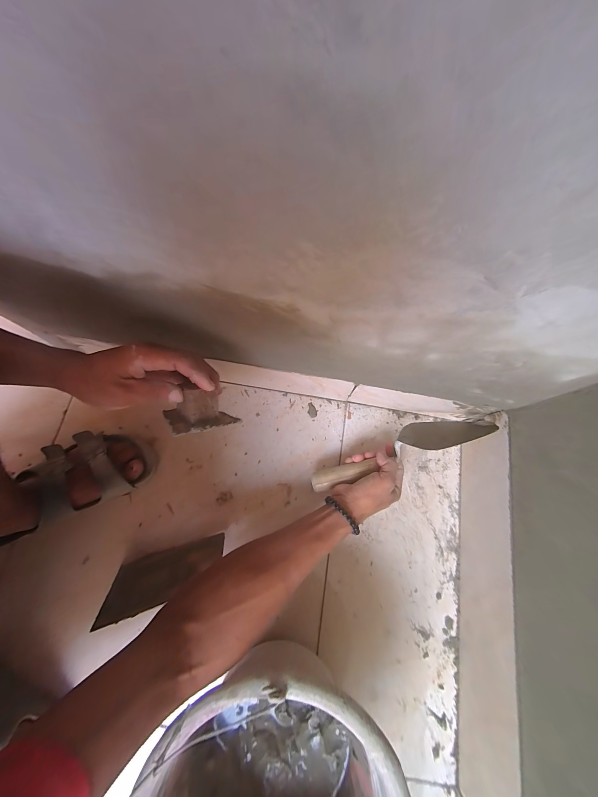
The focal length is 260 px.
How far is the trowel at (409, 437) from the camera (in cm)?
39.7
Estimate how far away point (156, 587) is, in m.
0.38
